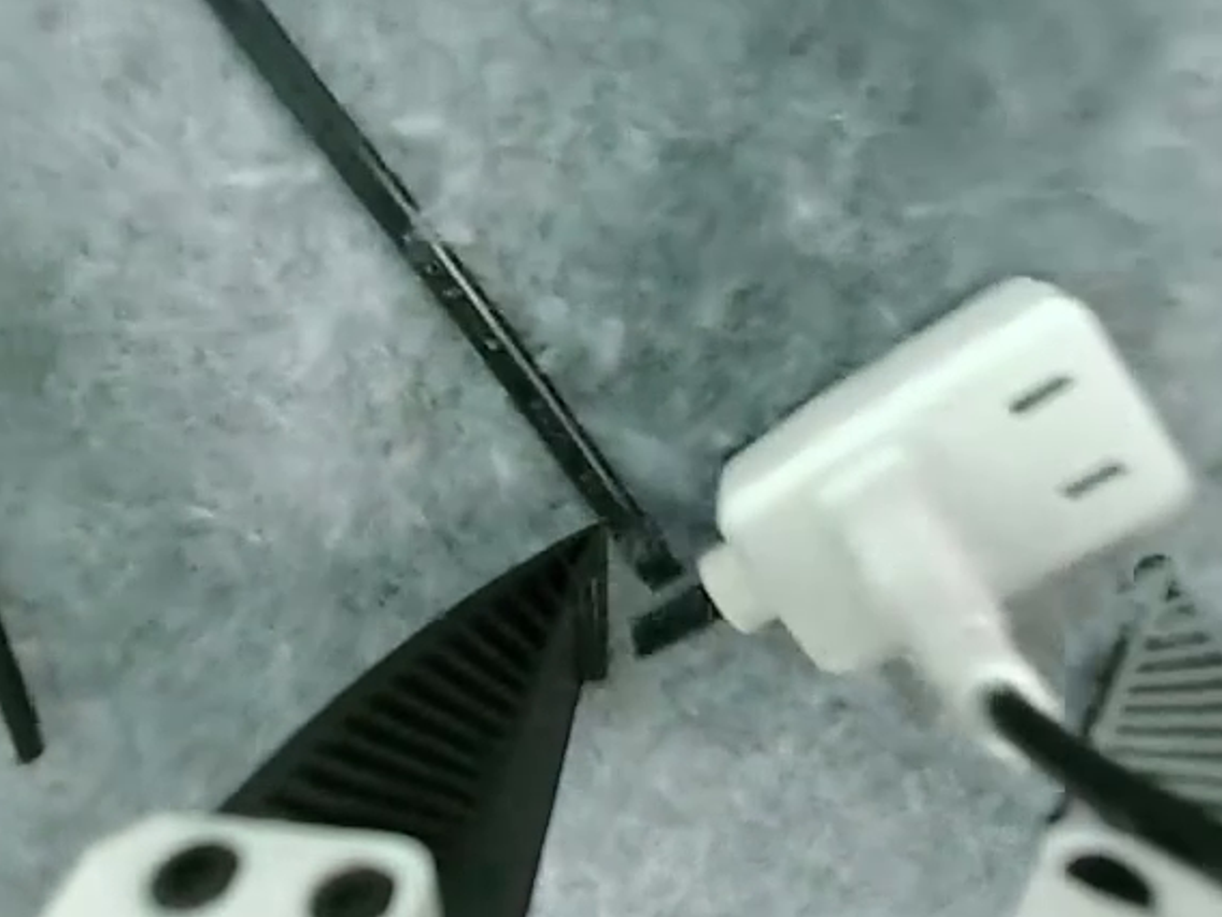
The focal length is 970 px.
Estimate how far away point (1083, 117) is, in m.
0.11
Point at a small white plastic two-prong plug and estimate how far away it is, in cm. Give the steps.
Location: (992, 455)
Edges: (834, 670), (1076, 301)
Span in pixels = sqrt((1076 - 834)^2 + (670 - 301)^2) = 441 px
Actual span: about 5.0 cm
Distance from the camera = focal length * actual span / span in pixels = 970 * 5.0 / 441 = 11.0 cm
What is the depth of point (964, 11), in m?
0.11
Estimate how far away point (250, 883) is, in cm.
7.1
